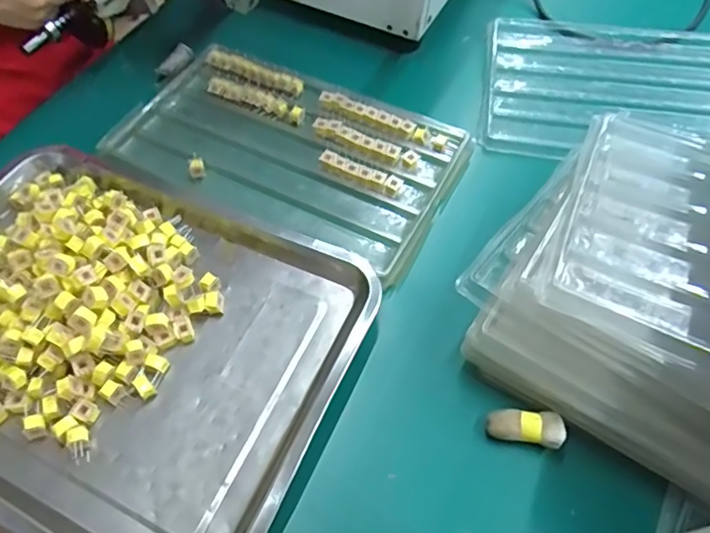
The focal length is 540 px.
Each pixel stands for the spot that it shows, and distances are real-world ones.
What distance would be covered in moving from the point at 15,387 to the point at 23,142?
0.31m

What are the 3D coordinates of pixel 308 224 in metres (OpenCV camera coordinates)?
(-0.044, -0.040, 0.507)

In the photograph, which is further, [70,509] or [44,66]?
[44,66]

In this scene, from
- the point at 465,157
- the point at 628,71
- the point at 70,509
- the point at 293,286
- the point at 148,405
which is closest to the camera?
the point at 70,509

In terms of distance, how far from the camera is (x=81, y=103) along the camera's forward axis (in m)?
0.61

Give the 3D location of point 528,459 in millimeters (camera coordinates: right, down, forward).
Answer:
(121, 135, 389)

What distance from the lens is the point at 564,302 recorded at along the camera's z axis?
1.149ft

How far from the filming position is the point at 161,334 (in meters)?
0.42

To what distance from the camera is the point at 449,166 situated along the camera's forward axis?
1.739 ft

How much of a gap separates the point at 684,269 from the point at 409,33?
389 mm

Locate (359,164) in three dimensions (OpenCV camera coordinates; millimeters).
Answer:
(3, -98, 520)

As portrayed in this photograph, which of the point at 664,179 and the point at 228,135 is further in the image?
the point at 228,135

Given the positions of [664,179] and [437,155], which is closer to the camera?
[664,179]

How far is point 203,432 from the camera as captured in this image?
38.8cm

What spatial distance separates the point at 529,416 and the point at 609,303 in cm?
9.7

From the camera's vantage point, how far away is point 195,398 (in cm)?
40.3

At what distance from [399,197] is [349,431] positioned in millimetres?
225

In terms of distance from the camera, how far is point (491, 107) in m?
0.59

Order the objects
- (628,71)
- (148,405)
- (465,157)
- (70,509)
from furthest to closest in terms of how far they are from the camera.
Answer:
(628,71), (465,157), (148,405), (70,509)

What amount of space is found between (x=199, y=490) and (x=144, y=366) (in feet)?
0.34

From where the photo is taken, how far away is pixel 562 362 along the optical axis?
0.38 metres

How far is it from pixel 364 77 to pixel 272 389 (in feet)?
1.34

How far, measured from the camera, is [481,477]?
0.38 m
